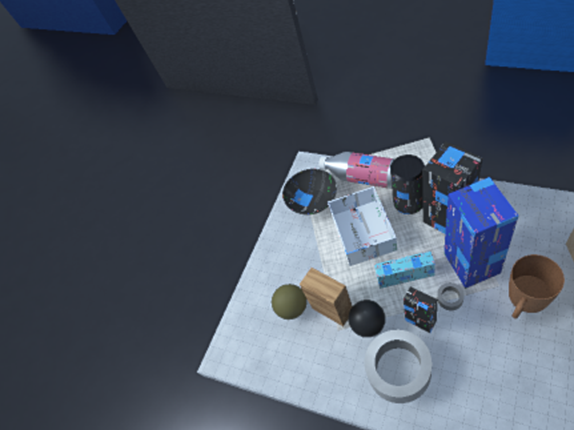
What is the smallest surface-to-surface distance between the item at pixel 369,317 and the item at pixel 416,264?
around 42 millimeters
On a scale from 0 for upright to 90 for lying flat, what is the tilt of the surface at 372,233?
around 90 deg
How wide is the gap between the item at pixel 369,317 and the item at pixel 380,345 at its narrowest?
around 9 millimeters
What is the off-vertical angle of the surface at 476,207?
around 90 deg
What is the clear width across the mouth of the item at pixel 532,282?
around 80 millimeters
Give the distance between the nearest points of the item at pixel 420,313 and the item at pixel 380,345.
around 29 millimeters
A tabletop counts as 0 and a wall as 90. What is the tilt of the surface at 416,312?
around 89 deg
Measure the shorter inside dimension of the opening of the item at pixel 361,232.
around 97 millimeters
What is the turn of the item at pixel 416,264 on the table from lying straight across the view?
around 7 deg
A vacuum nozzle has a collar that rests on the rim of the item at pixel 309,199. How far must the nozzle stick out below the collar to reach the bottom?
around 38 millimeters
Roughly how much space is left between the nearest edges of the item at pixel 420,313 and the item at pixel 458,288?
around 29 millimeters
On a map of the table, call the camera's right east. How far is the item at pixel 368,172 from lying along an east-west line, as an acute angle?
around 22 deg
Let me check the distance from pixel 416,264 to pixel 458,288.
around 88 millimeters
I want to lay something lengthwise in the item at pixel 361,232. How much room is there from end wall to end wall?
around 128 millimeters
